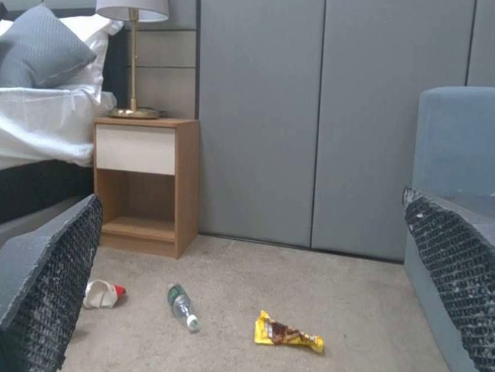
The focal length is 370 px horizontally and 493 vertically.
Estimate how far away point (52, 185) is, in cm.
133.8
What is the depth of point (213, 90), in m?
1.661
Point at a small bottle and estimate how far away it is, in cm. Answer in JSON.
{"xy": [182, 304], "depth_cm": 111.1}
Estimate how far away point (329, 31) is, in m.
1.502
